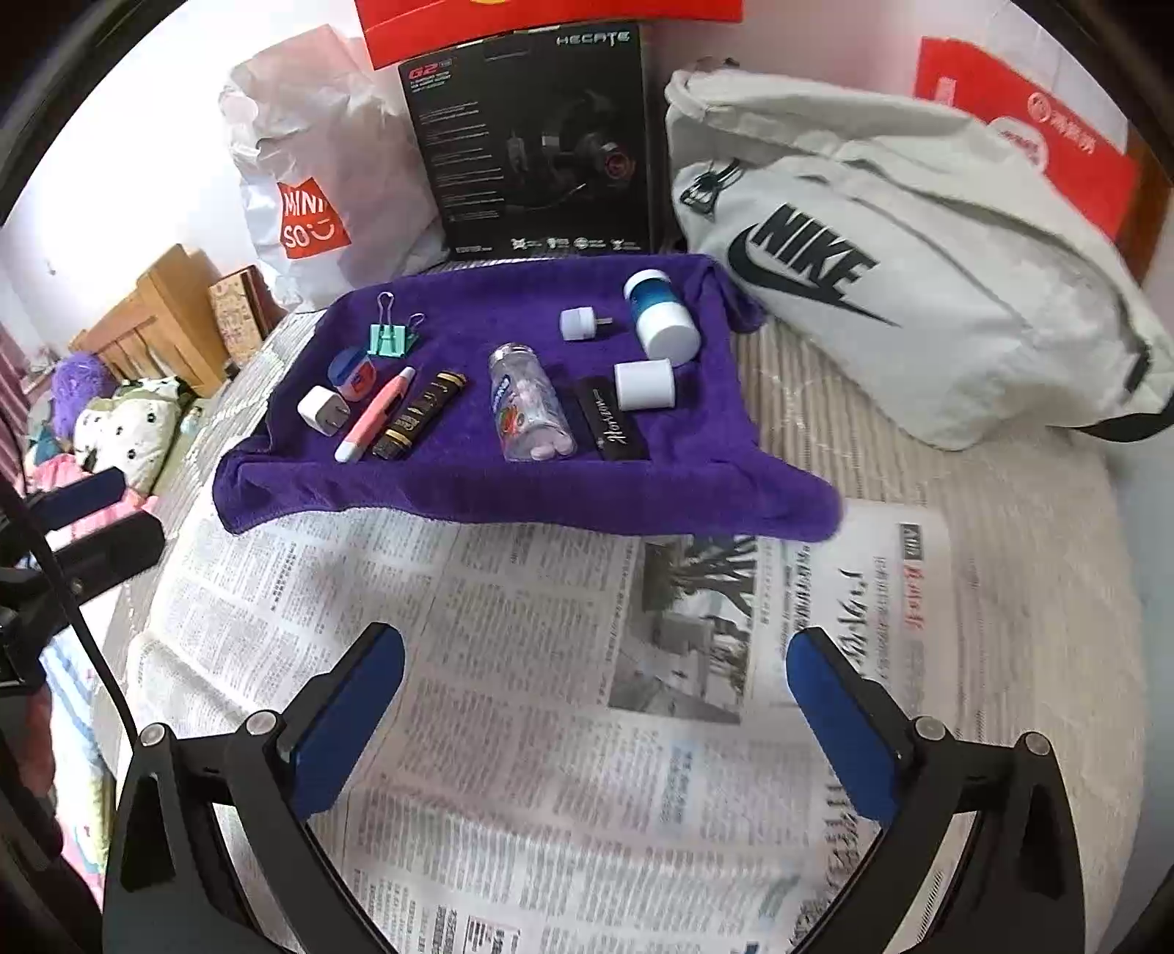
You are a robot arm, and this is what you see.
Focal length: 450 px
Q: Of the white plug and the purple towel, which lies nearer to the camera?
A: The purple towel
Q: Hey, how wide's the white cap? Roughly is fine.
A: 34 mm
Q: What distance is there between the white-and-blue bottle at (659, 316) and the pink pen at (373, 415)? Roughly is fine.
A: 201 mm
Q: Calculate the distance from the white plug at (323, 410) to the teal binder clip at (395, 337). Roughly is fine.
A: 87 mm
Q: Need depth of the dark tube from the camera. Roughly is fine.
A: 273 mm
